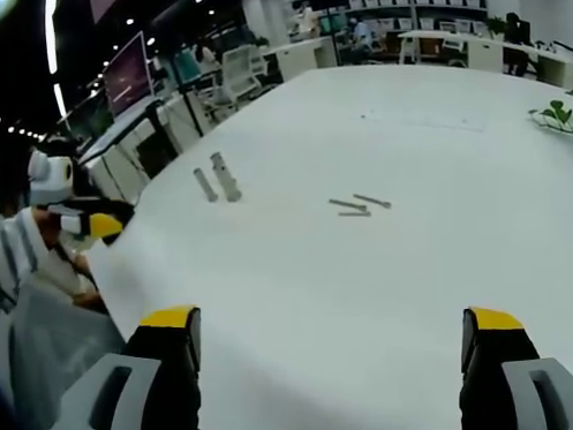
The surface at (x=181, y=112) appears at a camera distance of 1882 millimetres.
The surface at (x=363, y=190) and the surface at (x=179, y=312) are 276 millimetres apart.
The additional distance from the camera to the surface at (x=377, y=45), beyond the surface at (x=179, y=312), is 3495 millimetres.
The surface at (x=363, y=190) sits 314 millimetres from the camera.
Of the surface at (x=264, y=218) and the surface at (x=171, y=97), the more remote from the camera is the surface at (x=171, y=97).
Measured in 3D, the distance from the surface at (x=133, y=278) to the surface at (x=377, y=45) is 5016 millimetres.
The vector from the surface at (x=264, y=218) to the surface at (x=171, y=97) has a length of 2201 millimetres.
